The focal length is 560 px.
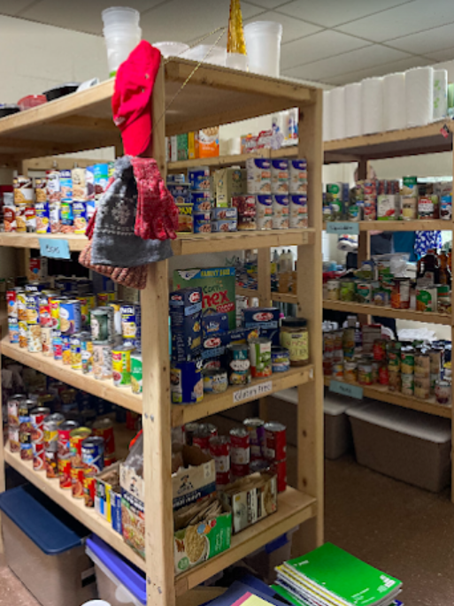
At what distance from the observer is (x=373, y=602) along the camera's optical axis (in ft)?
5.30

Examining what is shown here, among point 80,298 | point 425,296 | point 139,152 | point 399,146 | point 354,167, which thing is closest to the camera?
point 139,152

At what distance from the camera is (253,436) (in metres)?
2.09

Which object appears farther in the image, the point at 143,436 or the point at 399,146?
the point at 399,146

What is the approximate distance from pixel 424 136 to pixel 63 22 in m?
2.63

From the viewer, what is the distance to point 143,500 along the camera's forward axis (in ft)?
5.33

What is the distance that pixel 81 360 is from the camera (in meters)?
1.92

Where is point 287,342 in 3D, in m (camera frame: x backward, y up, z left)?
(-1.93, -0.14, -0.21)

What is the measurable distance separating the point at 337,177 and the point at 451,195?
416cm

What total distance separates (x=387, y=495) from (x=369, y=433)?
0.38 metres

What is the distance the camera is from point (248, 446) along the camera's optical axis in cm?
200

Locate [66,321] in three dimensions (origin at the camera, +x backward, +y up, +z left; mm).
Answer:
(-2053, -68, 583)

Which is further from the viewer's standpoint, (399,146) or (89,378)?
(399,146)

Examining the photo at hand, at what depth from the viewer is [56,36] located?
3.99 meters

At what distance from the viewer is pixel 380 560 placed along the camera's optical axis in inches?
95.7

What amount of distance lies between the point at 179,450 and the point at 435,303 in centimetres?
185

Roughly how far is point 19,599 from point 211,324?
55.6 inches

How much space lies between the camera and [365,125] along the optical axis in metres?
3.21

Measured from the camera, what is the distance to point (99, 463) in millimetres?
2004

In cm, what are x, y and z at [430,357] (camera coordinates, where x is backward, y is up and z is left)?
(-313, -30, -113)

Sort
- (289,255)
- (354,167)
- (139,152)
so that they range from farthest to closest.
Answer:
(354,167) > (289,255) > (139,152)

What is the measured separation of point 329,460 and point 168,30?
337 cm

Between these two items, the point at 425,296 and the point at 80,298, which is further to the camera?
the point at 425,296
